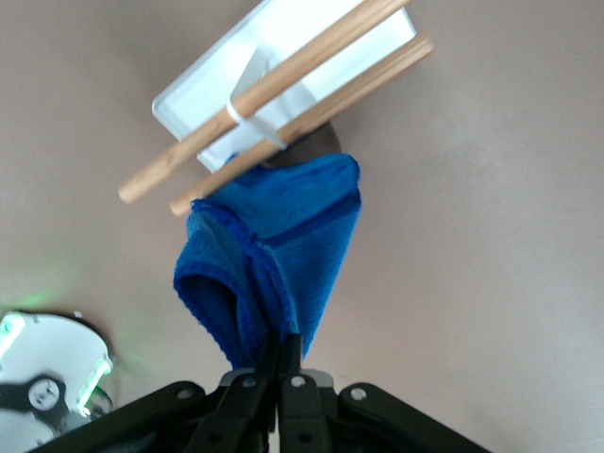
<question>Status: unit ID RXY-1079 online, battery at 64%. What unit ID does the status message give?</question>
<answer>The unit ID is RXY-1079.</answer>
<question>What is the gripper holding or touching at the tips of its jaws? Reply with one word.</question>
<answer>Cloth</answer>
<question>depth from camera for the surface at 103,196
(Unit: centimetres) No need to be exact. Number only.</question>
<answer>44</answer>
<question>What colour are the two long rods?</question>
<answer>The rods are a light tan wood colour.</answer>
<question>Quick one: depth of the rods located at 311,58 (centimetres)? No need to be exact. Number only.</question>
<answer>21</answer>
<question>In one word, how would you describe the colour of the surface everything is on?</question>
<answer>Beige</answer>
